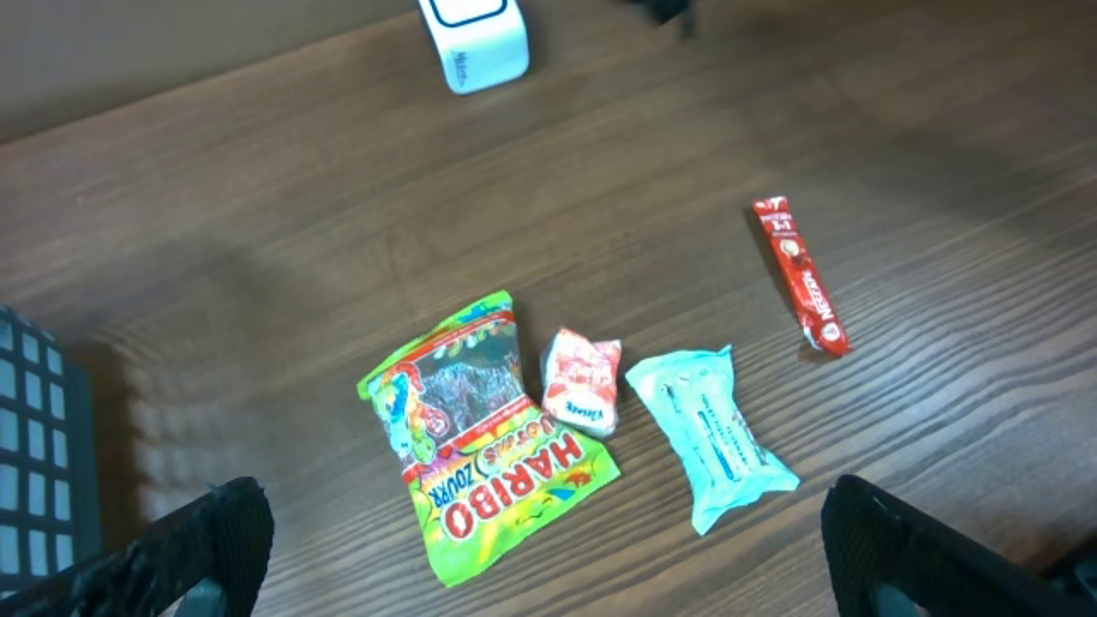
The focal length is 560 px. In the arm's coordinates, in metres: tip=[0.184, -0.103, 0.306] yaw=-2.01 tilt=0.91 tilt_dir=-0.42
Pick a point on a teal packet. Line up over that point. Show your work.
Teal packet: pixel (683, 379)
Where the gripper would land: (560, 563)
Gap right in the picture ~ 0.089 m
Gap up in the picture ~ 0.121 m
Picture right, in the arm's axes = (cos(yaw), sin(yaw)) = (cos(-2.01), sin(-2.01)) = (-0.425, -0.905)
Picture up, in the arm's axes = (-sin(yaw), cos(yaw)) = (0.905, -0.425)
Move = gap right * picture right + gap up * picture up = 0.089 * (-0.425, -0.905) + 0.121 * (0.905, -0.425) = (0.072, -0.132) m
Target = tip + move = (0.184, -0.103) + (0.072, -0.132) = (0.256, -0.235) m
Length of the move = sqrt(0.072**2 + (-0.132)**2) = 0.150 m
Lined up to begin with (within 0.02 m)? 0.150 >= 0.02, so no
